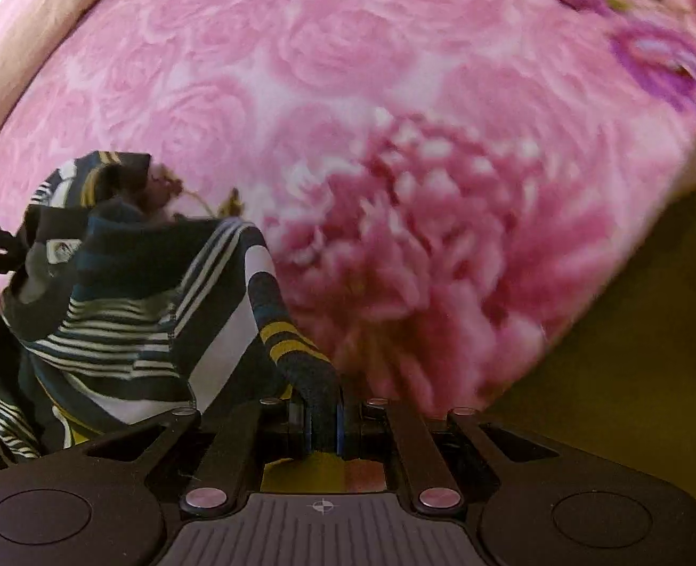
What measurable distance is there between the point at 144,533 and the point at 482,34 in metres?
0.32

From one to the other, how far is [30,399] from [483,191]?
0.43m

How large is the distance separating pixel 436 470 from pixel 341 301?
171 millimetres

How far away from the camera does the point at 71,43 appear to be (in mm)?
430

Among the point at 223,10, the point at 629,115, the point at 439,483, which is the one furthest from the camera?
the point at 223,10

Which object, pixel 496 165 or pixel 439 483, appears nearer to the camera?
pixel 439 483

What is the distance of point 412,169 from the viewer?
0.24 m

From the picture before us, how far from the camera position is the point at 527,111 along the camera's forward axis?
22.2 centimetres

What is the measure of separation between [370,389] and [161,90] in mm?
323

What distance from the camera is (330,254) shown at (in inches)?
9.48

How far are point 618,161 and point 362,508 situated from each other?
249mm

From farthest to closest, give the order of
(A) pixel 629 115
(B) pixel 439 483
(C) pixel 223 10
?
(C) pixel 223 10, (A) pixel 629 115, (B) pixel 439 483

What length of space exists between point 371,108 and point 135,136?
8.75 inches

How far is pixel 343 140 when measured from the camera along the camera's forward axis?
0.832ft

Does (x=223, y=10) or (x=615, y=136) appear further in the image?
(x=223, y=10)

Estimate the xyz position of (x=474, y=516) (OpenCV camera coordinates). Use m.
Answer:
(0.021, 0.037, 0.055)

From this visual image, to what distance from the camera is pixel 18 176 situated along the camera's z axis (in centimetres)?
38.9

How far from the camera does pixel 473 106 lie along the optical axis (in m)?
0.23

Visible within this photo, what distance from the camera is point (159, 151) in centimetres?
30.2

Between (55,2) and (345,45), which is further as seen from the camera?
(55,2)

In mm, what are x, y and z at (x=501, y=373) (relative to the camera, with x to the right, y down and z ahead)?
(85, 49, 206)

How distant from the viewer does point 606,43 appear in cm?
21.2

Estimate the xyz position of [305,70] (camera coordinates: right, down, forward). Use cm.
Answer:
(-3.0, -16.3, 27.5)
